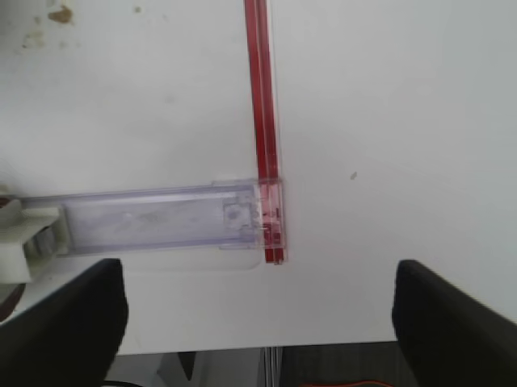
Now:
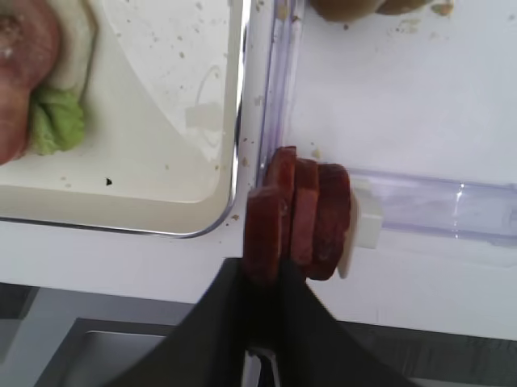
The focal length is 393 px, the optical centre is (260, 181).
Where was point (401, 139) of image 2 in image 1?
[82, 157]
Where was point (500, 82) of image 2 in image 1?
[155, 80]
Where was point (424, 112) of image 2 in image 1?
[92, 125]
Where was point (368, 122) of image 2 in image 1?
[40, 146]
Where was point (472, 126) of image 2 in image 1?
[147, 130]
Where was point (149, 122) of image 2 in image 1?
out of view
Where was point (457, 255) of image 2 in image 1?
[195, 267]
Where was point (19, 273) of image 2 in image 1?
out of view
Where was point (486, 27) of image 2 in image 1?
[114, 26]
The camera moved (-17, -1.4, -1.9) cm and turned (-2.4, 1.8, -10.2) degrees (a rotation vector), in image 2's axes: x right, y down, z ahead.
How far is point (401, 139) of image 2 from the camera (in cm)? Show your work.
Same point in image 1: (82, 157)
Lens distortion: small
With the camera's turn undone = (82, 157) rotated by (2.4, -1.8, 10.2) degrees = (75, 107)
Disparity in x = 75 − 401 = -326 px
Pixels from centre = 75 − 260 = -185 px
Depth = (focal length × move right − pixels from centre × move ahead) ÷ disparity = (393 × (-17) − (-185) × (-1.9)) ÷ (-326) = (-6681 − 351.5) ÷ (-326) = -7032.5 ÷ (-326) = 21.6 cm
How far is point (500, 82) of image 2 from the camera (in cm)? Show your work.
Same point in image 1: (155, 80)
Lens distortion: small
With the camera's turn undone = (155, 80) rotated by (2.4, -1.8, 10.2) degrees = (162, 43)
Disparity in x = 162 − 500 = -338 px
Pixels from centre = 162 − 260 = -98 px
Depth = (focal length × move right − pixels from centre × move ahead) ÷ disparity = (393 × (-17) − (-98) × (-1.9)) ÷ (-338) = (-6681 − 186.2) ÷ (-338) = -6867.2 ÷ (-338) = 20.3 cm
